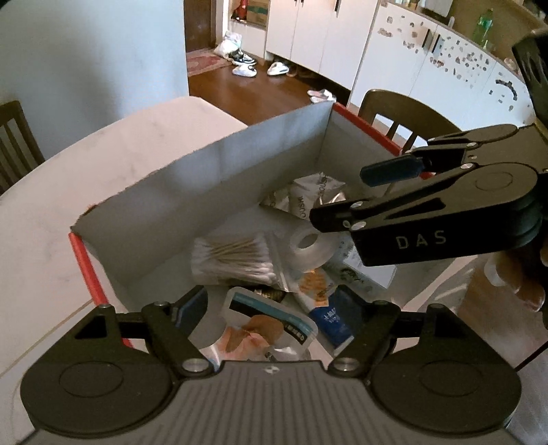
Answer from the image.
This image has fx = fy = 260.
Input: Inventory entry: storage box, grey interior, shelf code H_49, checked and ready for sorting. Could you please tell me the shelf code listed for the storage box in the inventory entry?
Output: The shelf code listed for the storage box is H_49.
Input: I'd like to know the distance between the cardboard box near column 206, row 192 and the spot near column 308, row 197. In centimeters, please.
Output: 10.8
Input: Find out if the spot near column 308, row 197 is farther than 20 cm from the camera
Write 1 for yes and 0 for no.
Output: 1
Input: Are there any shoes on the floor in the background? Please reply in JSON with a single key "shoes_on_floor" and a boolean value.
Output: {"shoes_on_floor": true}
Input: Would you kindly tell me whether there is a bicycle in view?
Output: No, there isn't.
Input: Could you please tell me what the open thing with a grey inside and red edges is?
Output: An open box
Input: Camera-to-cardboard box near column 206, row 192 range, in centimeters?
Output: 22.5
